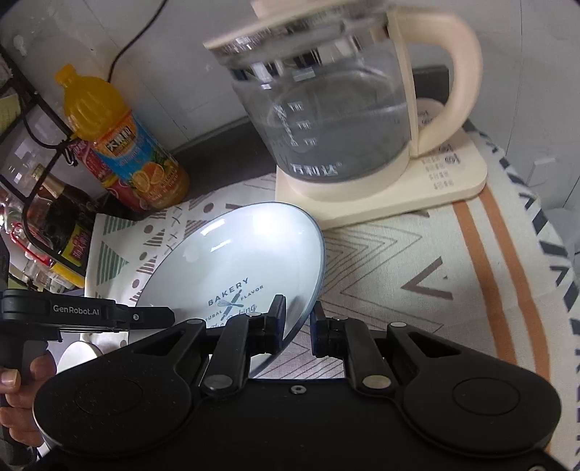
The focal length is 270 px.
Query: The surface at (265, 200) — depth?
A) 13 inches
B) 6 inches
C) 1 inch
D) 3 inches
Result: A
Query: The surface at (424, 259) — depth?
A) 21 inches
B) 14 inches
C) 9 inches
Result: C
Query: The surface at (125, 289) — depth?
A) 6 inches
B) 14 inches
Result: B
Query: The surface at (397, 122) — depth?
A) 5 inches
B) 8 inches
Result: B
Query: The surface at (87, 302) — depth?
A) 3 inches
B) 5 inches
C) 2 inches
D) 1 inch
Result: B
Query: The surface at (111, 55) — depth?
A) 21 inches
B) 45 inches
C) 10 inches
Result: C
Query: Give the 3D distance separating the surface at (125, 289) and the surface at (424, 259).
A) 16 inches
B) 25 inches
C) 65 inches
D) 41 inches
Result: A
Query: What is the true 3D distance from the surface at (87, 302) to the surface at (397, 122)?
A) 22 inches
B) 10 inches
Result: B
